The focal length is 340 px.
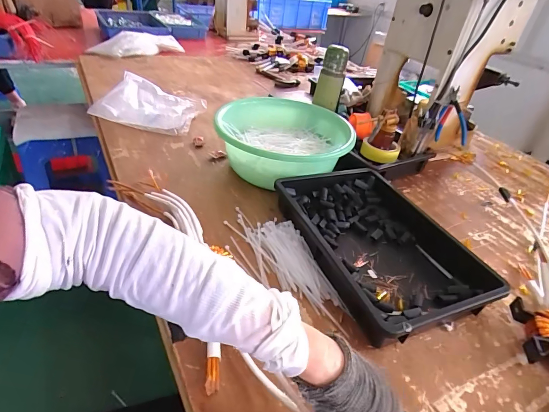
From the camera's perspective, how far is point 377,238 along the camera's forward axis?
657mm

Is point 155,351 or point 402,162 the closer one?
point 402,162

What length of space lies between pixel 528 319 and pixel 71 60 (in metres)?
1.54

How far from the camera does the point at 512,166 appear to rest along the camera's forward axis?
1028 mm

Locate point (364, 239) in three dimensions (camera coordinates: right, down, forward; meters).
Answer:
(0.171, 0.063, 0.656)

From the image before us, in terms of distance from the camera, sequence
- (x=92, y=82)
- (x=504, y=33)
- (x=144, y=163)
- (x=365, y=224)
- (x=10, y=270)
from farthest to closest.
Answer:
1. (x=92, y=82)
2. (x=504, y=33)
3. (x=144, y=163)
4. (x=365, y=224)
5. (x=10, y=270)

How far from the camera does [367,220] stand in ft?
2.26

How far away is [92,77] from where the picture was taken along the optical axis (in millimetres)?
1127

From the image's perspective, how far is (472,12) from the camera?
2.629 feet

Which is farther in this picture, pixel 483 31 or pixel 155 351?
pixel 155 351

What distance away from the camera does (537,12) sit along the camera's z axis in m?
1.96

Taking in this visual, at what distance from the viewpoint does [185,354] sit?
0.43 metres

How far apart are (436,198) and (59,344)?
127.9cm

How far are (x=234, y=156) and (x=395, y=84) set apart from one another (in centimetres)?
66.6

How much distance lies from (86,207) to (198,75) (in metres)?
1.18

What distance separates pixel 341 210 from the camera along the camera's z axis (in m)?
0.70

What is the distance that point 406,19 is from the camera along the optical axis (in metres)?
0.91

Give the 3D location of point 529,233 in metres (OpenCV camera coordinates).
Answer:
(0.550, 0.060, 0.744)

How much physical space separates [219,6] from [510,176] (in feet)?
5.37

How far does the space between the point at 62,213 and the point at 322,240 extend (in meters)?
0.38

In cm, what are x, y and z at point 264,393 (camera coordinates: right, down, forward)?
(-1.1, 22.1, 40.6)

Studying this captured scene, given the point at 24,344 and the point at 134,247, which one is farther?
the point at 24,344

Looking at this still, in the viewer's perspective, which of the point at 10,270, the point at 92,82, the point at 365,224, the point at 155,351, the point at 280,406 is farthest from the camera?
the point at 155,351
